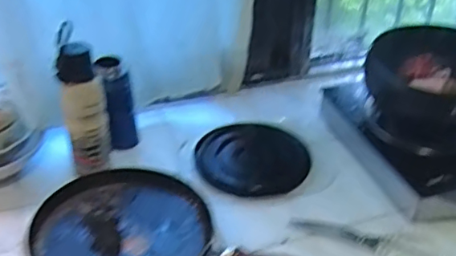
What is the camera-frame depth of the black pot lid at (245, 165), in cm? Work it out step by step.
Edge pixels: (193, 158), (311, 158)
Actual span across the line of sight ~ 22.5 cm
Apparent span = 311 - 193 = 118 px
Focal length ~ 540 px
Depth = focal length * actual span / apparent span = 540 * 22.5 / 118 = 103.0 cm
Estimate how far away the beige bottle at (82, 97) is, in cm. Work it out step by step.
Edge pixels: (67, 20), (97, 171)
Actual span across the line of sight ~ 26.0 cm
Apparent span = sqrt((97 - 67)**2 + (171 - 20)**2) = 154 px
Depth = focal length * actual span / apparent span = 540 * 26.0 / 154 = 91.2 cm
